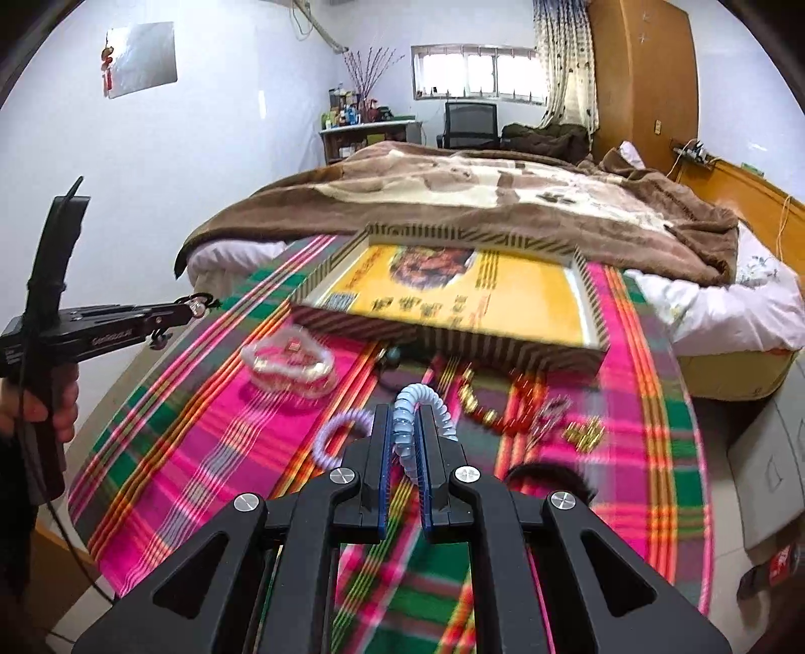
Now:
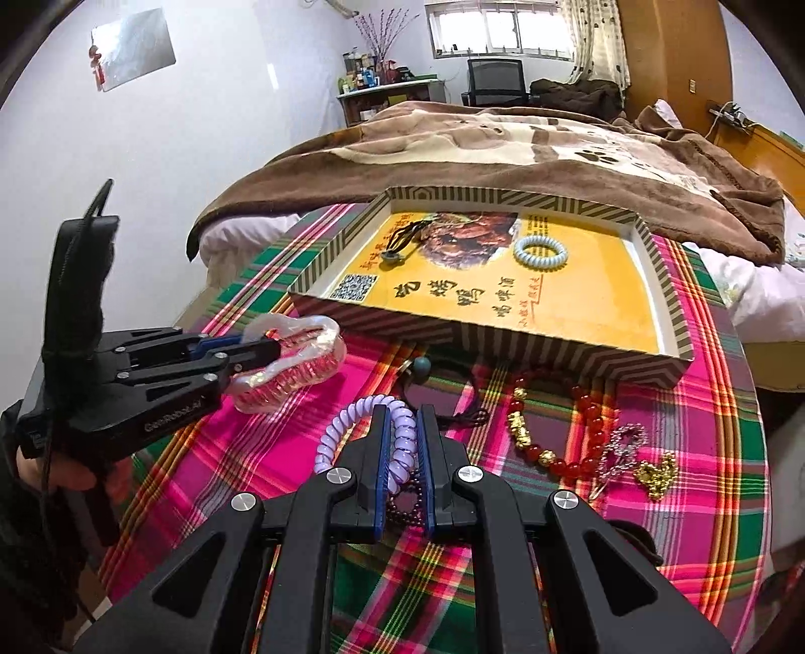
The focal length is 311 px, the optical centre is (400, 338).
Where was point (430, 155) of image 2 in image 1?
[403, 196]
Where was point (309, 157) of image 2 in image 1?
[294, 191]
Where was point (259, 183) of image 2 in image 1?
[249, 211]
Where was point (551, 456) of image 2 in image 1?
[493, 416]
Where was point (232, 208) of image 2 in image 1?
[224, 232]
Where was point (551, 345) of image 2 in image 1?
[491, 341]
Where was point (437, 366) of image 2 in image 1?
[405, 358]
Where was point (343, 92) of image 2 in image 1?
[326, 127]
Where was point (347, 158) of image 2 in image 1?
[329, 194]
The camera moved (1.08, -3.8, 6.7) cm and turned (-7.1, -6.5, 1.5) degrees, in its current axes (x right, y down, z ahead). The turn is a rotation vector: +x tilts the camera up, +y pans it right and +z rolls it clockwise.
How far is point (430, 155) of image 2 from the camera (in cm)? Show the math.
Same point in image 1: (403, 196)
Lens distortion: too large to triangulate
Estimated depth ~ 68.3 cm
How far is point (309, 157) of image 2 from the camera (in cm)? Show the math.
Same point in image 1: (294, 191)
Lens distortion: too large to triangulate
Estimated depth ~ 66.1 cm
